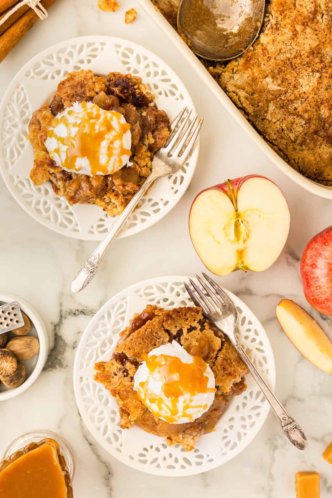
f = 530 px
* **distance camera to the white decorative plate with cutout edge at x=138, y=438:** 44.3 cm
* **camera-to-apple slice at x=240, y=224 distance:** 41.8 cm
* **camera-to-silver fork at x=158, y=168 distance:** 43.3 cm
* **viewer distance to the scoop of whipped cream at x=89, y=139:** 41.4 cm
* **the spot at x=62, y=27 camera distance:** 45.5 cm
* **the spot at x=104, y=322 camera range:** 44.4 cm
